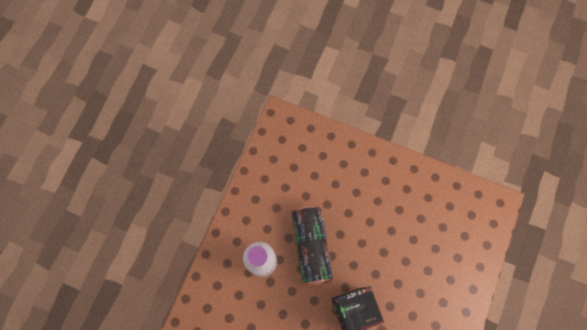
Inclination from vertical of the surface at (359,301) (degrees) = 90
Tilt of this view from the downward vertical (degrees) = 15
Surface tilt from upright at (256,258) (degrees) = 89
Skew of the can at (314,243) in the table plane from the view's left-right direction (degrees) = 81
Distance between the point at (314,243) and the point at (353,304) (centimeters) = 13.4
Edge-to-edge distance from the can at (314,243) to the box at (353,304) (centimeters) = 2.5
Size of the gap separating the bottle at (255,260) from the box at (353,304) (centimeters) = 10.9
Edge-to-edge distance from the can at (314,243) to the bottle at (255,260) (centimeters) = 3.8
